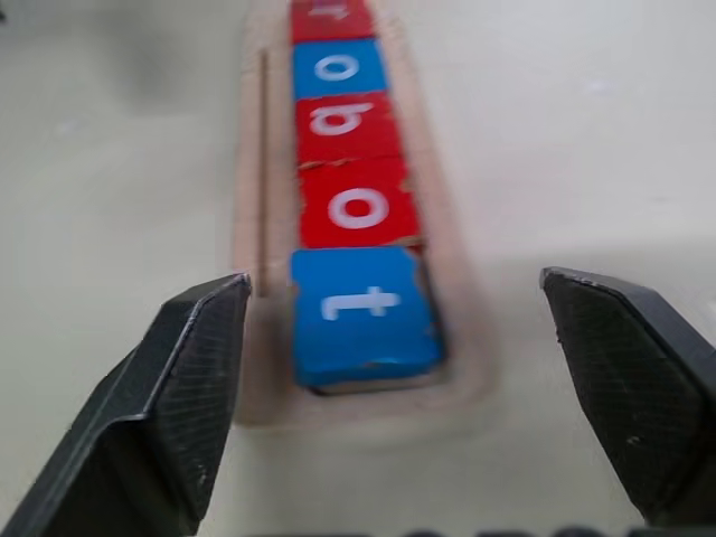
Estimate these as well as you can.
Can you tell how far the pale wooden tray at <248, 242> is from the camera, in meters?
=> Close to 0.121 meters.
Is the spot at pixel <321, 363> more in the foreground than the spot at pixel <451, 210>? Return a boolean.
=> true
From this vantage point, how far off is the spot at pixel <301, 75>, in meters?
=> I'd estimate 0.150 meters.
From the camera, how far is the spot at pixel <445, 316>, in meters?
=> That's 0.107 meters.
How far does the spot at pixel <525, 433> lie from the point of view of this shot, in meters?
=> It's roughly 0.090 meters from the lens.
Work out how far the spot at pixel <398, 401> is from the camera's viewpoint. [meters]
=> Somewhere near 0.097 meters.
